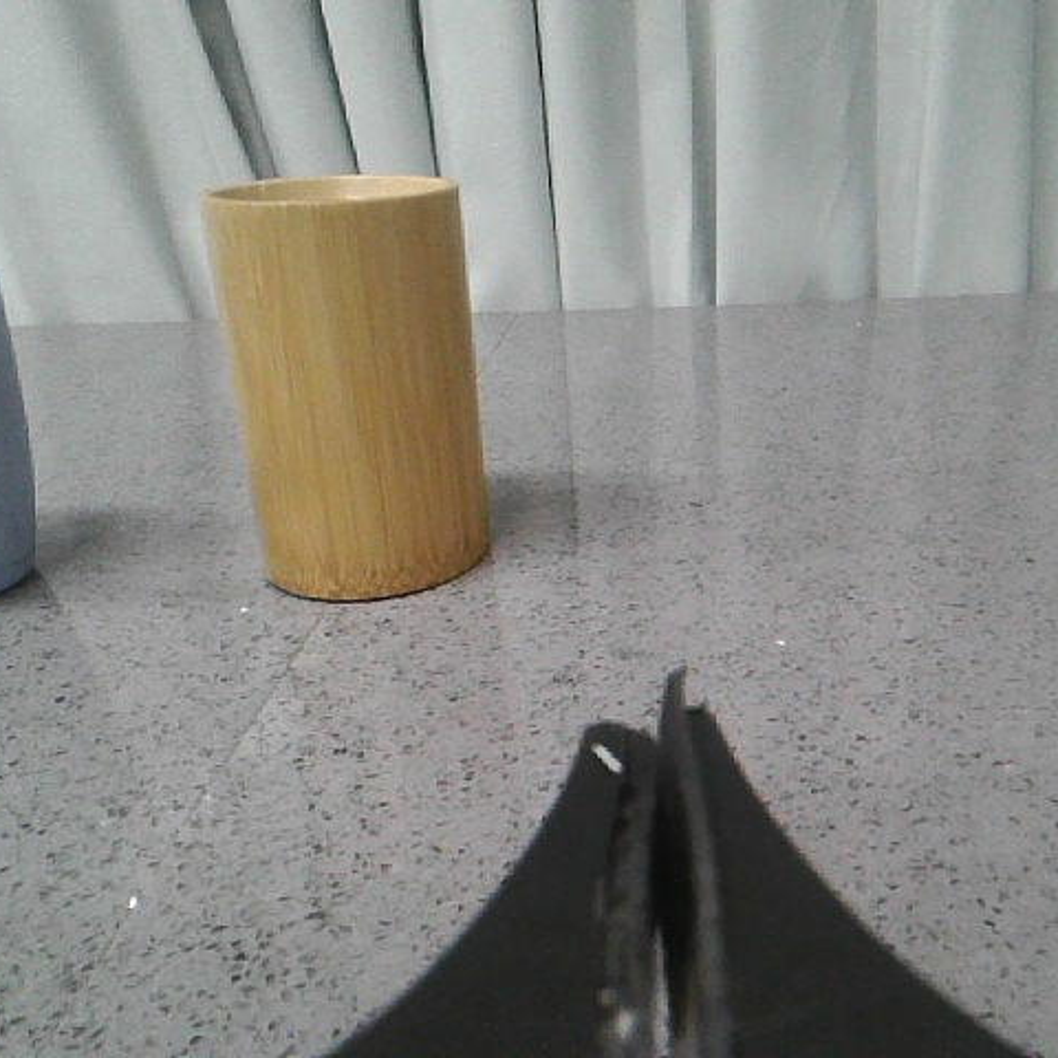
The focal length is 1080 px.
If I push the bamboo holder at pixel column 342, row 274 from its right side, will it move toward the centre or away from the centre of the photo? -> Away from the centre
From which side should air be blown at the bamboo holder at pixel column 342, row 274 to move it away from the photo's middle, right or left? -> Right
